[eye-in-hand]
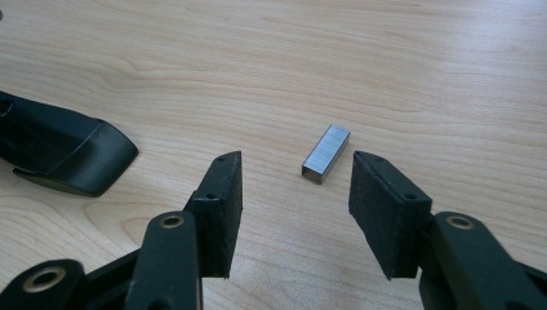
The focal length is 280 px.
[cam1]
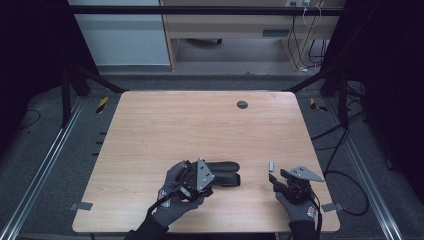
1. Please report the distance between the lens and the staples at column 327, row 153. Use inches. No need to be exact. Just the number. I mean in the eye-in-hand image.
6
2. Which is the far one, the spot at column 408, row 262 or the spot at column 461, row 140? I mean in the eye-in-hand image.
spot at column 461, row 140
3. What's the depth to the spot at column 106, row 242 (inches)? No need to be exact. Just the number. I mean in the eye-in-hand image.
6
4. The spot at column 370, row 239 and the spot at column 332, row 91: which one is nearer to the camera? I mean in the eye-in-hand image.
spot at column 370, row 239
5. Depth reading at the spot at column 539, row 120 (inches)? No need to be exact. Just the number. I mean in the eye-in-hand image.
7
